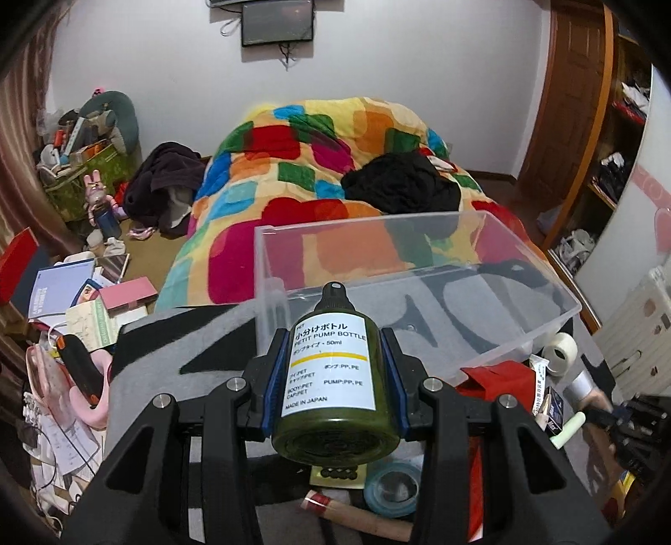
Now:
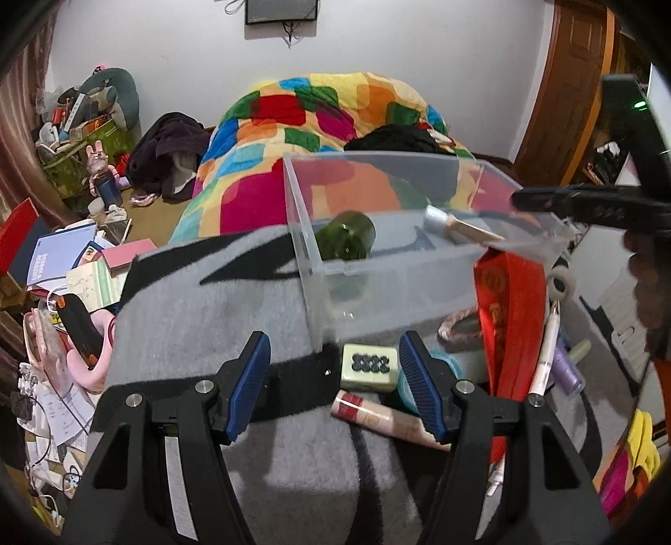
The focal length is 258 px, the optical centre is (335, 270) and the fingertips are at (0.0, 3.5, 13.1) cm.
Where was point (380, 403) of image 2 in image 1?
[348, 503]
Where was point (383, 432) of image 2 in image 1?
[350, 527]
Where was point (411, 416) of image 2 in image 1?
[376, 515]
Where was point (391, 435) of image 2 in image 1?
[358, 529]
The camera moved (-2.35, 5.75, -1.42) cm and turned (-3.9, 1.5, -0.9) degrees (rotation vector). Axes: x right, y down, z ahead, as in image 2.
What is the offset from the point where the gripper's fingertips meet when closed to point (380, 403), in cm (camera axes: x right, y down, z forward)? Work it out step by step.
In image 1: (348, 503)
Lens distortion: too large to triangulate
Depth by eye ≈ 14.1 cm
Right of the camera ≈ 2.7 cm
Down from the camera ≈ 8.1 cm
From the fingertips = (right, down, depth) - fingertips = (2.7, 8.1, 14.1) - (0.0, 3.5, 13.1) = (2.7, 4.6, 1.0) cm
Between the fingers? no
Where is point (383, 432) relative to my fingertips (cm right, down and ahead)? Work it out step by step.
In image 1: (350, 527)
Lens distortion: too large to triangulate
Depth by eye ≈ 12.2 cm
Right of the camera ≈ 2.7 cm
Down from the camera ≈ 9.0 cm
From the fingertips = (right, down, depth) - fingertips = (2.7, 9.0, 12.2) - (0.0, 3.5, 13.1) = (2.7, 5.5, -0.9) cm
Between the fingers? no
